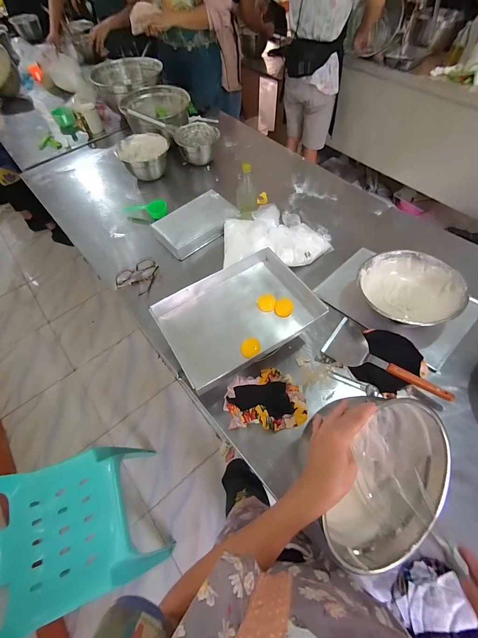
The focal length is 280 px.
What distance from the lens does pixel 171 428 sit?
1.34 m

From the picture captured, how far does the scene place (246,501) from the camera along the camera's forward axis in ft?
2.39

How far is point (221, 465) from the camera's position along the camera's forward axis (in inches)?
48.37

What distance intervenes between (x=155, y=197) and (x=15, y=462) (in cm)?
137.6

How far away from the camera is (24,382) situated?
1.48 m

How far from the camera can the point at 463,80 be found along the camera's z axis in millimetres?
1420

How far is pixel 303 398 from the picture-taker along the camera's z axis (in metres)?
0.61

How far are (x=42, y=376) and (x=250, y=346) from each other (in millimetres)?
1435

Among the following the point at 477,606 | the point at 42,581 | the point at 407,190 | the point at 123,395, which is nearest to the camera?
the point at 477,606

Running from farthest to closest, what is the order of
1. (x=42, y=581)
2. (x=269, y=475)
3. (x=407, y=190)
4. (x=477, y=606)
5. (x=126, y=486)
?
(x=407, y=190) → (x=126, y=486) → (x=42, y=581) → (x=269, y=475) → (x=477, y=606)

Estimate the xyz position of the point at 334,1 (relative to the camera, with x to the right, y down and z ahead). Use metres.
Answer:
(0.433, -1.435, 1.251)

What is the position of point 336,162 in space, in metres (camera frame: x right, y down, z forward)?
(0.859, -1.376, 2.436)

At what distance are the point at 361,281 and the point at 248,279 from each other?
0.28 metres

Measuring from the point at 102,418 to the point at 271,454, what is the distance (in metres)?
1.11

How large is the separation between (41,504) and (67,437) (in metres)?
0.54

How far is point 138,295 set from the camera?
793mm

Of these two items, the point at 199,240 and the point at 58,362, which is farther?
the point at 58,362

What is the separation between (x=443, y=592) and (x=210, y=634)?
1.610 ft

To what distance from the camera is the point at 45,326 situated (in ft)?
5.64

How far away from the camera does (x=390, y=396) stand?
0.60 meters

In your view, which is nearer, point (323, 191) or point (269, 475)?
point (269, 475)

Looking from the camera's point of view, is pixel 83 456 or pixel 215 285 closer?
pixel 215 285

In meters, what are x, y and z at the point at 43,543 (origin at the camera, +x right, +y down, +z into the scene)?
(-0.575, 0.660, 0.814)
